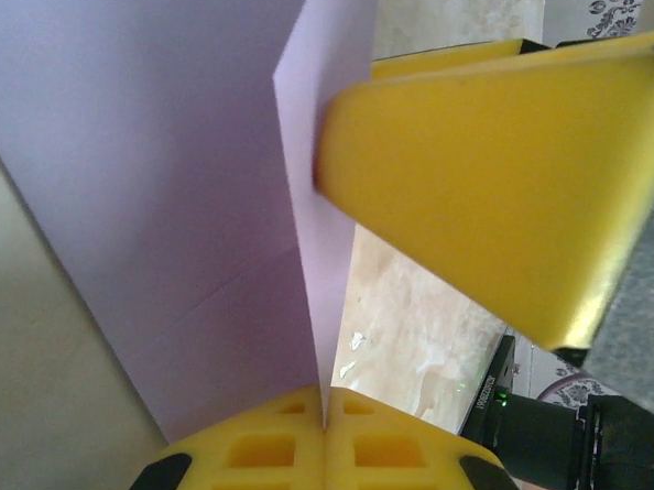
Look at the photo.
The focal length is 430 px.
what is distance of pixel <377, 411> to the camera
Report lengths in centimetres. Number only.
7.9

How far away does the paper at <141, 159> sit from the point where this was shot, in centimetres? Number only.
7.3

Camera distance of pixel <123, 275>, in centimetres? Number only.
7.3

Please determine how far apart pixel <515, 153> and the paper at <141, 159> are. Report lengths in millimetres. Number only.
58

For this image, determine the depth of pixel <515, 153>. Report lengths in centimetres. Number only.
4.6

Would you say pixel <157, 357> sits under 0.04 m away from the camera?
No.

